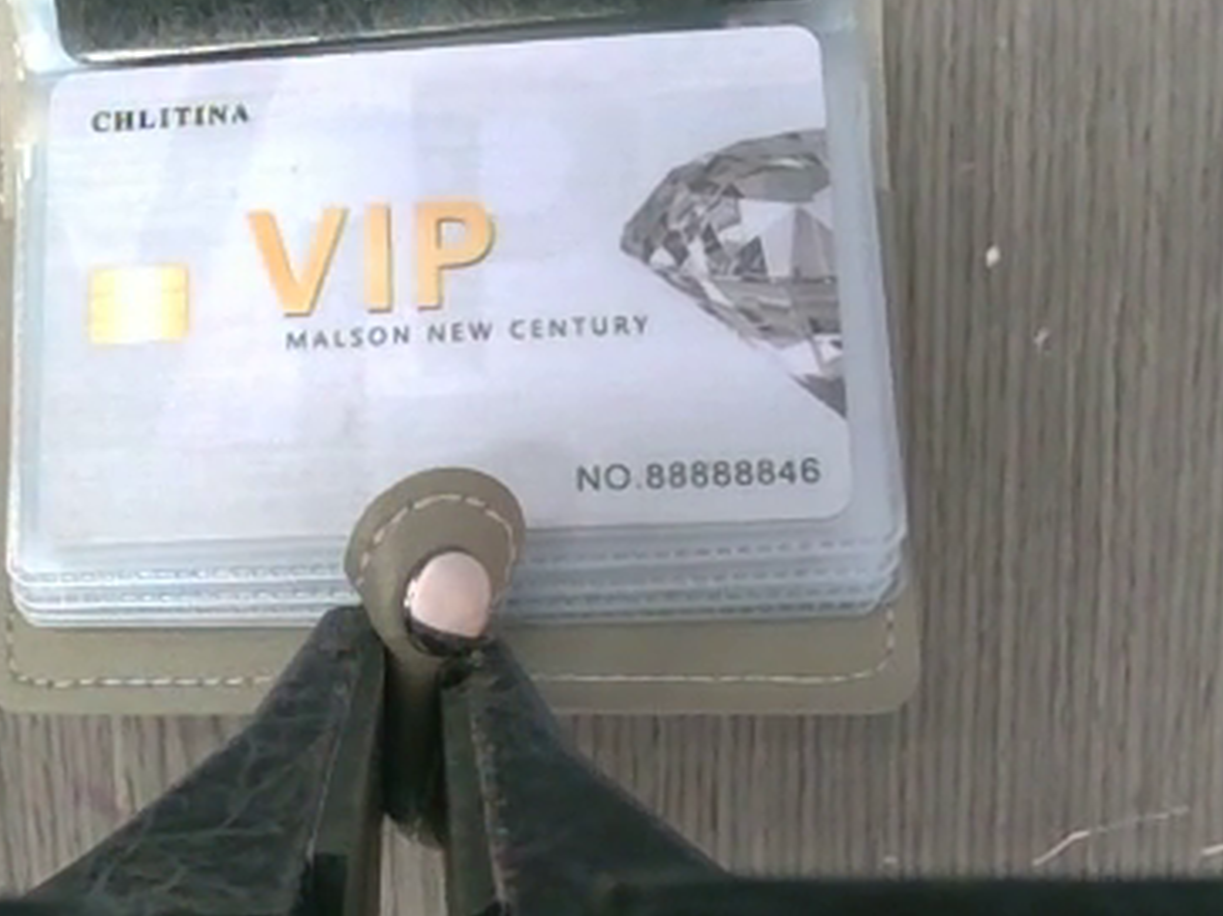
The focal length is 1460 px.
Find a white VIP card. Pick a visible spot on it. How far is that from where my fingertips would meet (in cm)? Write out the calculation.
Where the fingertips would meet: pixel (410, 659), depth ≈ 14.9 cm
White VIP card: pixel (402, 260), depth ≈ 15.7 cm
Ahead = object depth - fingertip depth = 15.7 - 14.9 = 0.8 cm
Right of the fingertips ≈ -0.1 cm
Down from the fingertips ≈ -4.2 cm
Straight-line distance = sqrt(ahead^2 + right^2 + down^2) = sqrt(0.8^2 + (-0.1)^2 + (-4.2)^2) = 4.3 cm
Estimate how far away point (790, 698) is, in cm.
15.4
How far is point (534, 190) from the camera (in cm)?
15.6
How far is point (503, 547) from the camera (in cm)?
14.2
